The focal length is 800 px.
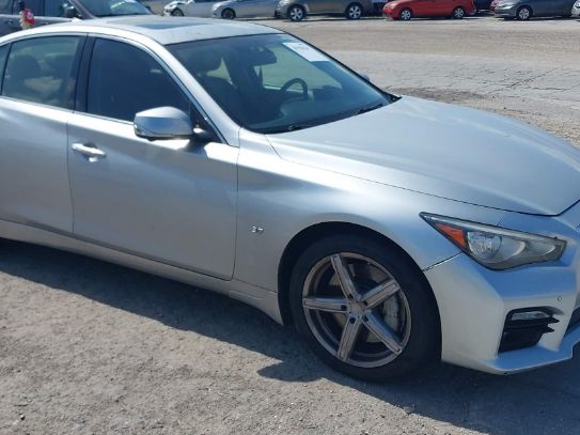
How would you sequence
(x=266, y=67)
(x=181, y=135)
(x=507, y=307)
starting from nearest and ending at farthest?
(x=507, y=307)
(x=181, y=135)
(x=266, y=67)

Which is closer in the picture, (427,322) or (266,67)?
(427,322)

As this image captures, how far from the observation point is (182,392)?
385 centimetres

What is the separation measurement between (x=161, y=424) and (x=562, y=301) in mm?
1844

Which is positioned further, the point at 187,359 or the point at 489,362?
the point at 187,359

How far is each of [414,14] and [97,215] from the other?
3407 cm

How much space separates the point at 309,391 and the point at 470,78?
11.7 meters

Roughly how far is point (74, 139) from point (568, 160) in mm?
2798

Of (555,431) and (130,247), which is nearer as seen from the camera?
(555,431)

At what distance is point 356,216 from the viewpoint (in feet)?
12.0

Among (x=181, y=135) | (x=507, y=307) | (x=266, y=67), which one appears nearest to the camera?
(x=507, y=307)

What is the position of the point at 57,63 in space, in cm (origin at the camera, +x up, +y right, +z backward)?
(97, -146, -500)

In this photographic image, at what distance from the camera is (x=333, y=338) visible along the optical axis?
3974mm

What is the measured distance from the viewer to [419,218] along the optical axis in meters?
3.56

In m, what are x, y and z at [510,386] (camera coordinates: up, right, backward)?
(-0.80, 1.05, -3.87)

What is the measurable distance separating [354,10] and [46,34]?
34.7 m

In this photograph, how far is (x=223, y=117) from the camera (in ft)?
14.0

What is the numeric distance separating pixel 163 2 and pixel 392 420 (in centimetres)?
4405

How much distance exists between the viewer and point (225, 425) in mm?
3570

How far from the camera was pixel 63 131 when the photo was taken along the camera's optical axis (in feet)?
15.7

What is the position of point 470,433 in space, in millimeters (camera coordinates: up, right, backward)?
(-927, 775, -3495)

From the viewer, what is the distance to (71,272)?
5.41 m

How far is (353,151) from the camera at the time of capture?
397cm
